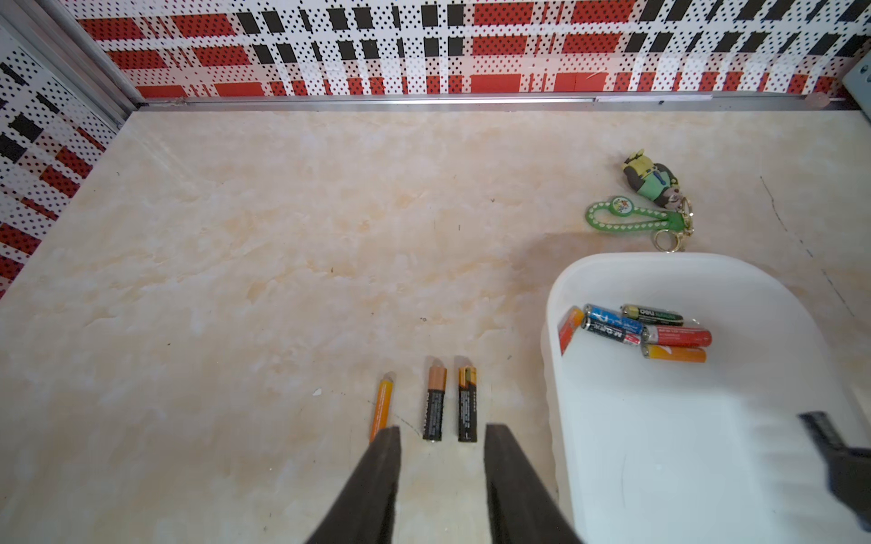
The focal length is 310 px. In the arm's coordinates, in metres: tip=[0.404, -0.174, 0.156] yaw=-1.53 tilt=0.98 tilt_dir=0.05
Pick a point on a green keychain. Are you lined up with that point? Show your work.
Green keychain: at (672, 223)
Spot straight below the gripper: (441, 447)
Offset right in the picture ~ 0.224 m
Offset up in the picture ~ 0.178 m
Picture right, in the arm's axes = (cos(yaw), sin(yaw)) = (cos(-1.53), sin(-1.53)) = (0.041, -0.999)
Picture up, in the arm's axes = (-sin(yaw), cos(yaw)) = (0.999, 0.041)
Move = offset right * picture right + offset up * picture up = 0.224 * (0.041, -0.999) + 0.178 * (0.999, 0.041) = (0.187, -0.216) m
New position = tip + move = (0.404, -0.174) + (0.187, -0.216) = (0.591, -0.390) m
Length of the move = sqrt(0.187**2 + (-0.216)**2) = 0.286 m
Lined up (within 0.02 m)? 0.286 >= 0.02, so no
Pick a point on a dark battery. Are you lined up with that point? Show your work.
Dark battery: at (467, 410)
Spot straight below the gripper: (441, 447)
Offset right in the picture ~ 0.020 m
Offset up in the picture ~ 0.022 m
Picture right, in the arm's axes = (cos(yaw), sin(yaw)) = (cos(-1.53), sin(-1.53)) = (0.041, -0.999)
Picture up, in the arm's axes = (-sin(yaw), cos(yaw)) = (0.999, 0.041)
Move = offset right * picture right + offset up * picture up = 0.020 * (0.041, -0.999) + 0.022 * (0.999, 0.041) = (0.023, -0.019) m
New position = tip + move = (0.404, -0.174) + (0.023, -0.019) = (0.427, -0.193) m
Length of the move = sqrt(0.023**2 + (-0.019)**2) = 0.030 m
Lined up (within 0.02 m)? 0.030 >= 0.02, so no
